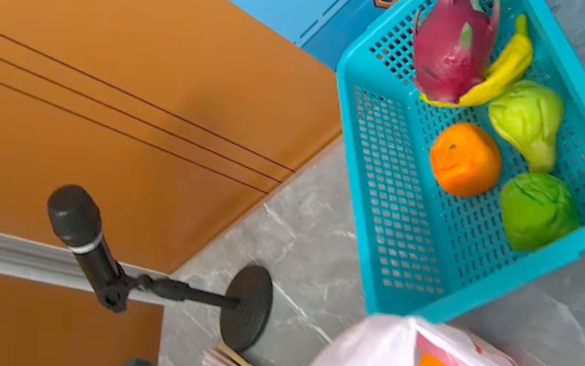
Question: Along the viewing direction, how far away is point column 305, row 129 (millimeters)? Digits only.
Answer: 786

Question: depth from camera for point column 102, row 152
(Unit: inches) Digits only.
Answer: 31.4

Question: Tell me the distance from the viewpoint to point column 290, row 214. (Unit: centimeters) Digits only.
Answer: 80.2

